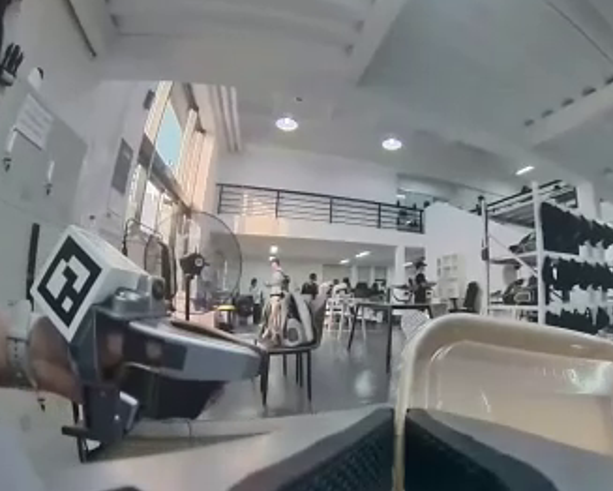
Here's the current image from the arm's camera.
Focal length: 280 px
Operator: Distance of point (448, 72) from the lens, in centimeters?
Robot: Depth: 202cm.
Operator: camera to the container seen at (535, 386) distance pls
Give it in centimeters.
Robot: Depth: 10cm.
Operator: Where along the depth axis is point (261, 396), counting from the camera, in centimeters?
Robot: Estimated at 227cm.
Operator: Can you tell how far point (387, 111) is from the camera, in centimeters?
Robot: About 255cm.
Operator: distance camera point (465, 75)
Give it in centimeters.
Robot: That's 200cm.
Operator: depth of point (383, 62)
Give it in centimeters.
Robot: Roughly 211cm.
Operator: Work out how far point (387, 111) is from the container seen at (535, 386). Give it in centimeters.
Robot: About 288cm, straight-line.
Operator: Where along the depth axis is point (488, 242), counting from the camera, in centimeters?
Robot: The camera is 217cm from point (488, 242).
